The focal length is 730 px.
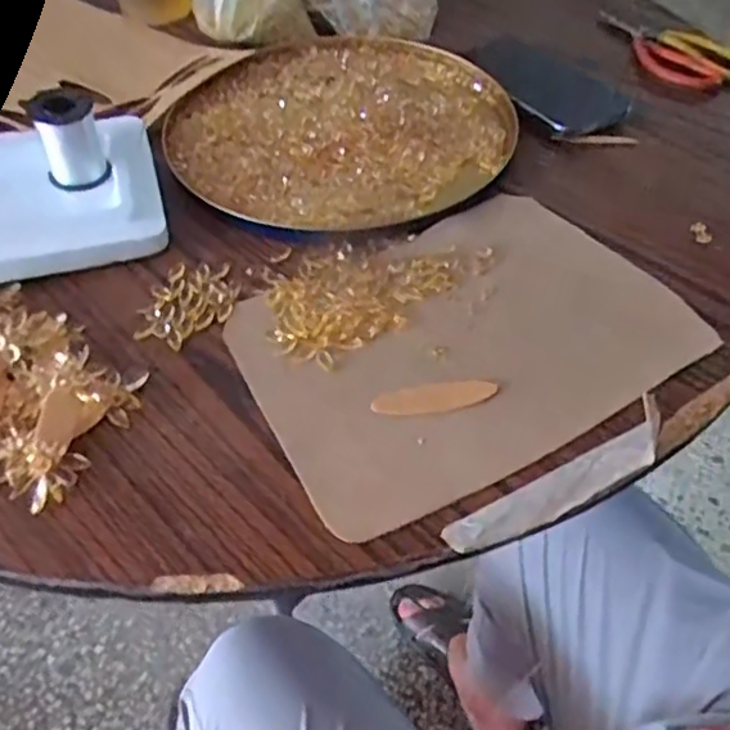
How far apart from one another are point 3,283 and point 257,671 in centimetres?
31.1

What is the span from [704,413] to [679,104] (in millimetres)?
304

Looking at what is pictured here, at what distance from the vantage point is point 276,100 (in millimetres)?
608

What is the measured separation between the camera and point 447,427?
403 mm

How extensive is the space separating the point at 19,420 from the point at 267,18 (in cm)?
44.3

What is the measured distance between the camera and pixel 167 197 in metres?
0.530

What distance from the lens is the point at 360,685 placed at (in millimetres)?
549

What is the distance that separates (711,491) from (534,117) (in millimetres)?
825

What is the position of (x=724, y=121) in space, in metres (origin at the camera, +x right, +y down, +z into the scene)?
(0.283, -0.192, 0.573)

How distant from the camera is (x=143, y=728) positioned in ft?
3.147

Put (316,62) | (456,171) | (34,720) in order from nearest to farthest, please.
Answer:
1. (456,171)
2. (316,62)
3. (34,720)

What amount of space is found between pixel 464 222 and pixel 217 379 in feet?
0.684

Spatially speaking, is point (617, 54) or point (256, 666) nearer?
point (256, 666)

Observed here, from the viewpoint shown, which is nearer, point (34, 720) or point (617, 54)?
point (617, 54)

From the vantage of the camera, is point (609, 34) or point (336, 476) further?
point (609, 34)

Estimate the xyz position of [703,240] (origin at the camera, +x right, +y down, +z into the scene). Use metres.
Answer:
(0.233, -0.085, 0.501)

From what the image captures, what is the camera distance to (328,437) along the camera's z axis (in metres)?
0.402

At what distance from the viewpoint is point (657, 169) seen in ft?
1.801

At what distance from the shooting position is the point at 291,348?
0.441m

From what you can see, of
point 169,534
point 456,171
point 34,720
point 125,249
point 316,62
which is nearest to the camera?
point 169,534

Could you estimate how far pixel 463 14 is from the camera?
2.306 feet

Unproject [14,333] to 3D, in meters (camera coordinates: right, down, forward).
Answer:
(-0.207, -0.019, 0.430)

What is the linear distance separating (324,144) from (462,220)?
128mm
